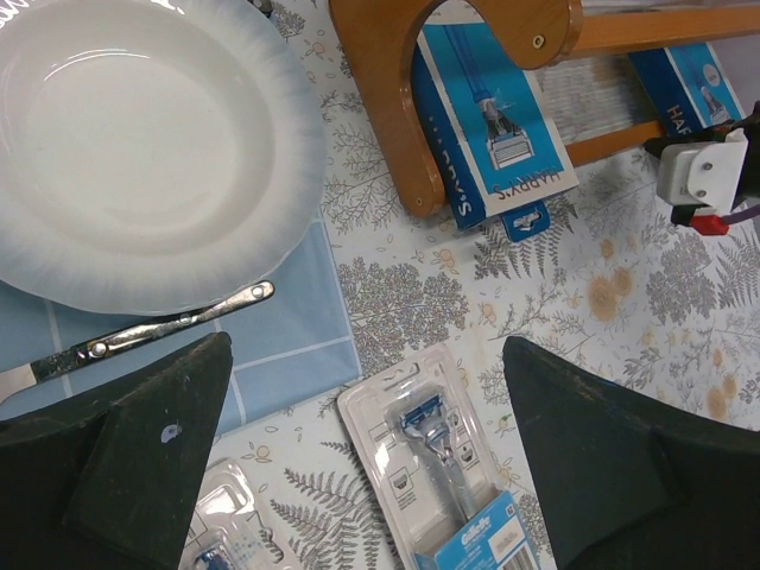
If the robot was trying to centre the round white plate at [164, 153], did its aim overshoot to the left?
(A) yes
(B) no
(B)
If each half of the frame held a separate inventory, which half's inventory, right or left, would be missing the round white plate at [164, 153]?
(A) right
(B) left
(A)
